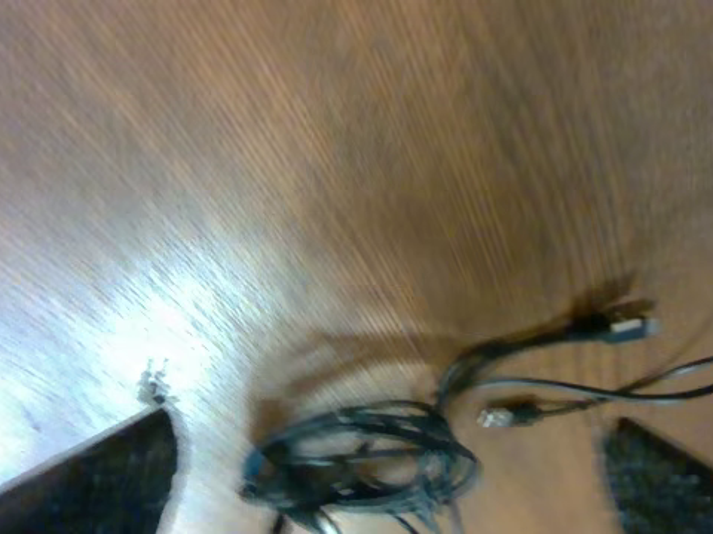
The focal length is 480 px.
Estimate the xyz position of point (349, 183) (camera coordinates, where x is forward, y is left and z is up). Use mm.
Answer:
(164, 2, 28)

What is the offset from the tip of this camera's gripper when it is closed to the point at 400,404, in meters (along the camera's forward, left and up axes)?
(0.147, -0.014, -0.035)

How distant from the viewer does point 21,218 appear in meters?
0.155

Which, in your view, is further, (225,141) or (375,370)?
(375,370)

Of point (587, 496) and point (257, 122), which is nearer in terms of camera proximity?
point (257, 122)

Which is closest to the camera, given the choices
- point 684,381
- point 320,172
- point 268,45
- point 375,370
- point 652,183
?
point 268,45

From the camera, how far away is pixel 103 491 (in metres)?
0.074

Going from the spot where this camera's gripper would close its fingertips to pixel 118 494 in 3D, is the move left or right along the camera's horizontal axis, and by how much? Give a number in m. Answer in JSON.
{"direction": "left", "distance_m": 0.045}

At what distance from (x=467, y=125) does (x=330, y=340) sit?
10.4 cm

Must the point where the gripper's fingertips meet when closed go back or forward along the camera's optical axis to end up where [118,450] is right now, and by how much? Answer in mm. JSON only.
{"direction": "back", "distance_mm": 17}

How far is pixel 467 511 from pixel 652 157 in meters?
0.263

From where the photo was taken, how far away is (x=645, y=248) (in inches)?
8.05

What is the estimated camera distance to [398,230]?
0.587 feet

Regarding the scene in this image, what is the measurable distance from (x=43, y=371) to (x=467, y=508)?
266 millimetres

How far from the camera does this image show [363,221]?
0.571ft

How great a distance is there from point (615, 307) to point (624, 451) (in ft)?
0.527

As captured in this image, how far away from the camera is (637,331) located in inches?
9.18

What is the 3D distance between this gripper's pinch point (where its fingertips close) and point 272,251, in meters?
0.098

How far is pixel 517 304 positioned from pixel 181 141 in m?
0.150

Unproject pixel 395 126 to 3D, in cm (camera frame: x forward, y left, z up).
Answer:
(15.5, -1.3, 4.5)

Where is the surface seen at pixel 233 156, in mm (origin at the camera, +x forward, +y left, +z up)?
(153, 37, 34)

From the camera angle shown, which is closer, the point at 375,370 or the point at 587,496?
the point at 375,370

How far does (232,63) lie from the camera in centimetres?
13.7

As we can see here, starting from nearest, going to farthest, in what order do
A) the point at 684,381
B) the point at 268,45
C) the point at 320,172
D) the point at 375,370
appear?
the point at 268,45, the point at 320,172, the point at 375,370, the point at 684,381

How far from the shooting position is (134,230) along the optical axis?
163 mm

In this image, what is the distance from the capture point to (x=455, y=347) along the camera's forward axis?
223 mm

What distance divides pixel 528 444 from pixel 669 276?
0.134 meters
